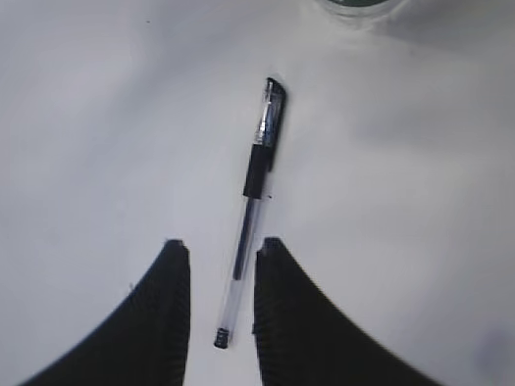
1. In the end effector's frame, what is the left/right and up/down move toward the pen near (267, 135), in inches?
Go 1.2in to the right and 1.2in down.
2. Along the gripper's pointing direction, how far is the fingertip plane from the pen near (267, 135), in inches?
Estimated 6.0in.
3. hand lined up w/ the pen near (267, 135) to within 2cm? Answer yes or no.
No
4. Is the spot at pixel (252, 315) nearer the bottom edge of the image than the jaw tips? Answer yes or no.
Yes.
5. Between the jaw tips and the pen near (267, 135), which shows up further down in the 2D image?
In the 2D image, the jaw tips appear further down.
